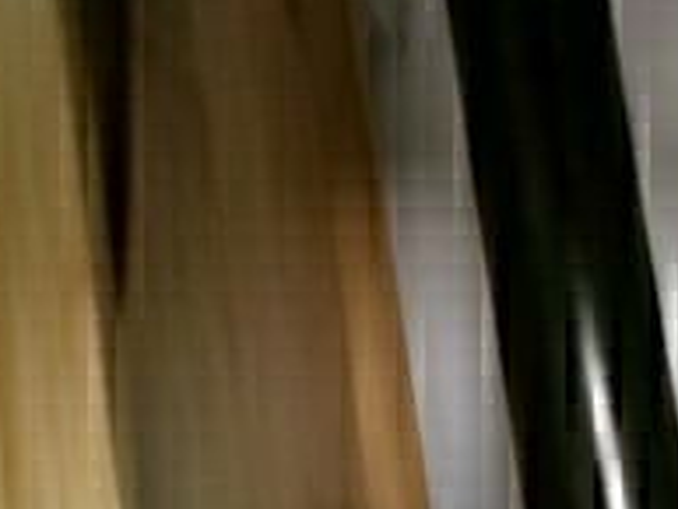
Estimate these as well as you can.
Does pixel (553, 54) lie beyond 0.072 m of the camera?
Yes
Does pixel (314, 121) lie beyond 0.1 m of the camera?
Yes
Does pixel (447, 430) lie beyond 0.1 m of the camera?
Yes
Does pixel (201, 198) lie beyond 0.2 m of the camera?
No
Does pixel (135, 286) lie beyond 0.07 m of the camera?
Yes
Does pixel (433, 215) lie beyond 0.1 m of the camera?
Yes
